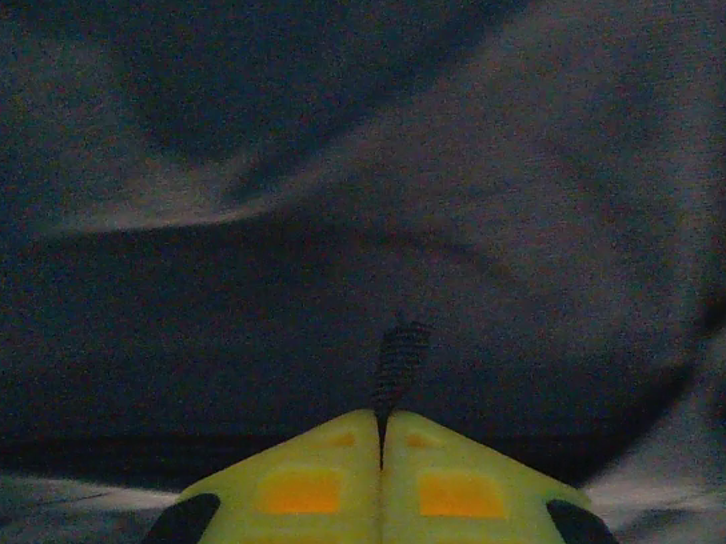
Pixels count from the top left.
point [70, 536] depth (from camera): 6 in
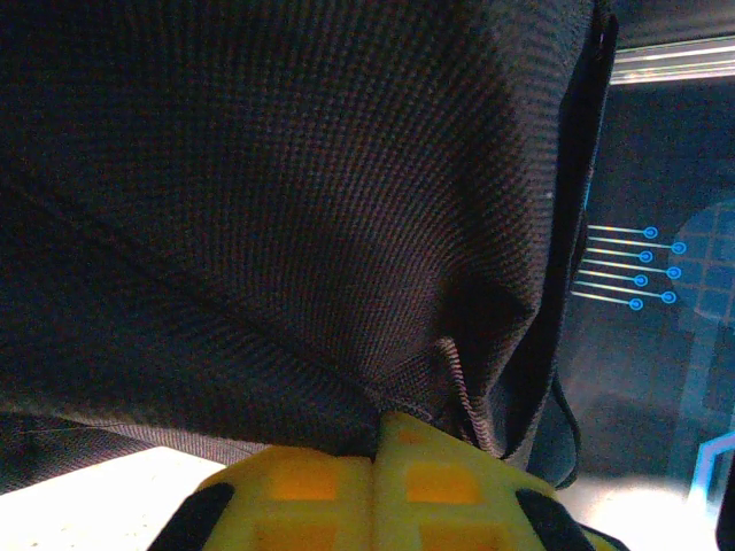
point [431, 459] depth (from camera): 3 in
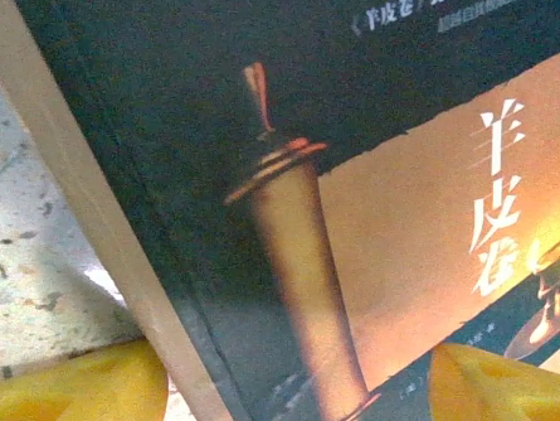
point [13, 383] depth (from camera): 3 in
